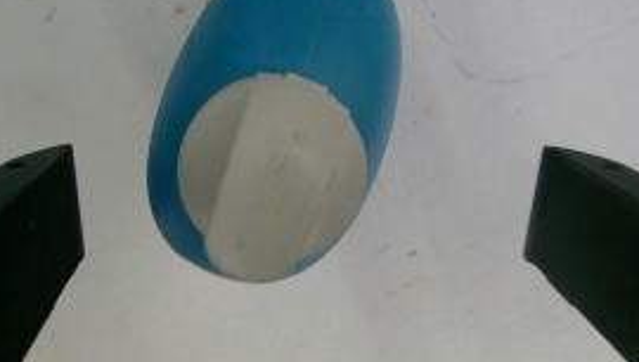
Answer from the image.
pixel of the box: Box not visible.
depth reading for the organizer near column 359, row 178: Organizer not visible.
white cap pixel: column 275, row 178
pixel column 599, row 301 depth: 9.0 cm.
